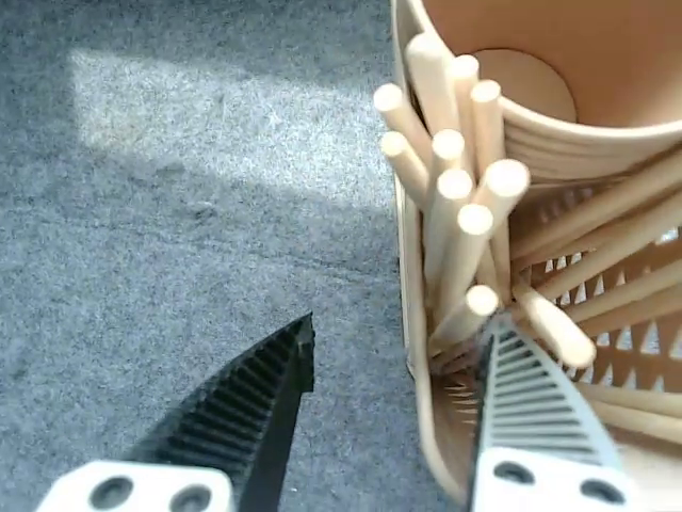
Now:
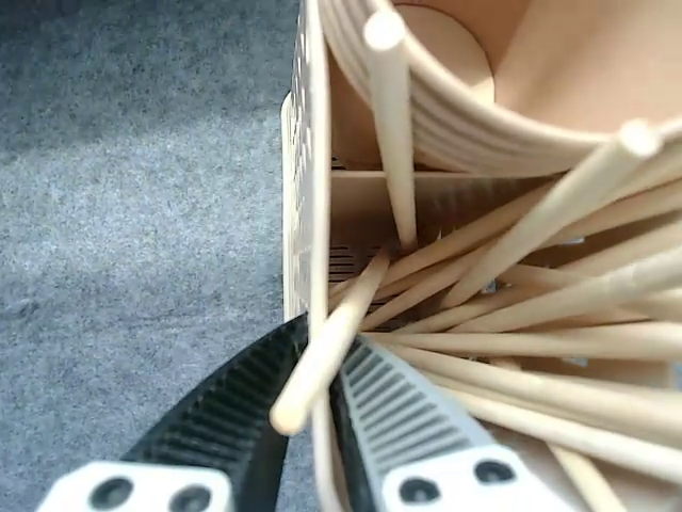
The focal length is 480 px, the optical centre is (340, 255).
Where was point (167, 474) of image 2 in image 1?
on the gripper
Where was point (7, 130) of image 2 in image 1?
out of view
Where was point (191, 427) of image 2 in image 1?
on the gripper
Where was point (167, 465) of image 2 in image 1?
on the gripper
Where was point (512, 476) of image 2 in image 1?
on the gripper
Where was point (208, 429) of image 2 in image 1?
on the gripper
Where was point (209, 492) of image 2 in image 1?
on the gripper
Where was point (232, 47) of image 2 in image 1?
out of view
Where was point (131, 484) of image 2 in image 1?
on the gripper
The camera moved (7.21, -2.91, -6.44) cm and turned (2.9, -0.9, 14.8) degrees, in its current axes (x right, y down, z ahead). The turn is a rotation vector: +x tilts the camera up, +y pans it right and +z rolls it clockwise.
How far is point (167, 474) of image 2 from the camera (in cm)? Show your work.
In image 1: it moves with the camera, so can't triangulate
Estimated depth ≈ 7.5 cm
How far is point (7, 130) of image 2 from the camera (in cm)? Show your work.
In image 1: out of view, so can't triangulate
Estimated depth ≈ 27.8 cm
